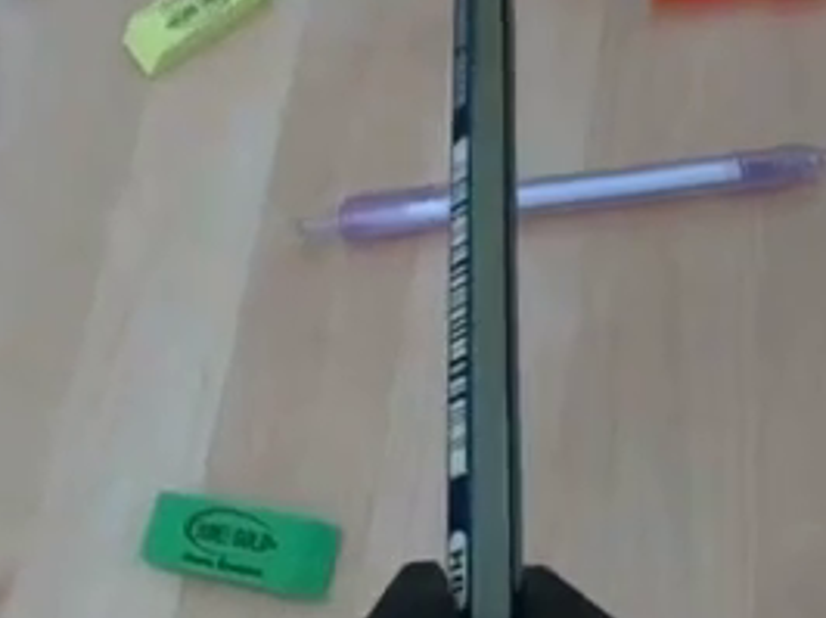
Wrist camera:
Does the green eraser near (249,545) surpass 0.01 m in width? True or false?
True
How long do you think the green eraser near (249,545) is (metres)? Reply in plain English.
0.049 m end to end.
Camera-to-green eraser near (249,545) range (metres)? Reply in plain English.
About 0.252 m from the camera.
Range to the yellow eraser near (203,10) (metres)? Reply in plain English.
It's 0.320 m away.
